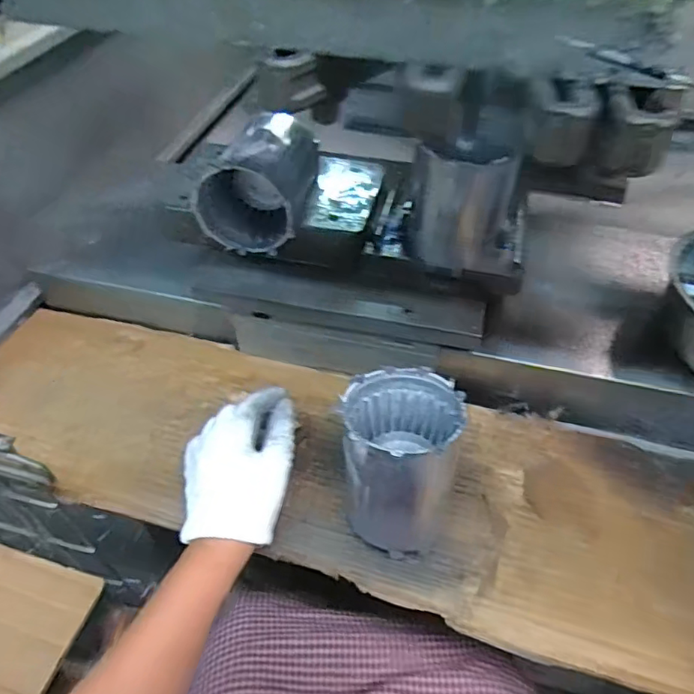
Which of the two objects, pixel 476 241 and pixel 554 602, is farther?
pixel 476 241

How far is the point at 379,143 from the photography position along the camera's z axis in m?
0.580

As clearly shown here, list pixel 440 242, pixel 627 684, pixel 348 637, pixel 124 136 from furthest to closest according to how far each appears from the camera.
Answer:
pixel 124 136
pixel 348 637
pixel 440 242
pixel 627 684

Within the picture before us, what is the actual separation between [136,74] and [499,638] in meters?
0.747

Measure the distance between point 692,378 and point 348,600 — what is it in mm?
462

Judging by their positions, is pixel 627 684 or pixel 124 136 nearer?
pixel 627 684

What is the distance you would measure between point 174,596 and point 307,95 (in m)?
0.347

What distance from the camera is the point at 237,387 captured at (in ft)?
1.923

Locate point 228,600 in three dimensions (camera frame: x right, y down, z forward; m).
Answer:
(-0.146, 0.314, 0.681)

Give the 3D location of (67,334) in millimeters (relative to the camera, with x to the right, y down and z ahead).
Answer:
(-310, -14, 613)

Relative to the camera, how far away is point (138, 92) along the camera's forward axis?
72.1 centimetres

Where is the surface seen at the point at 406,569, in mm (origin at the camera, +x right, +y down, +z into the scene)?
(48, 181, 447)

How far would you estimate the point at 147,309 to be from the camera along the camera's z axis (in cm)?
65.0

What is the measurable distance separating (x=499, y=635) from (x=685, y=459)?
0.825ft

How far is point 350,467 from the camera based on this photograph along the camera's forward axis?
0.423 metres

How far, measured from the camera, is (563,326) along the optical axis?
568 millimetres

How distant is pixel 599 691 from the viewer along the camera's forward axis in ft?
2.956

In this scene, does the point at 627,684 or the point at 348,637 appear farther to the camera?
the point at 348,637

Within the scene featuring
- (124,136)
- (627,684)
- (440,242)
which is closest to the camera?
(627,684)

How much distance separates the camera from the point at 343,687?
55.3 centimetres

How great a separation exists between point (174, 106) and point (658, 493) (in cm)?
75.4

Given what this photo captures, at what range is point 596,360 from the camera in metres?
0.539

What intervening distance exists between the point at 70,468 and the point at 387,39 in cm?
44.2
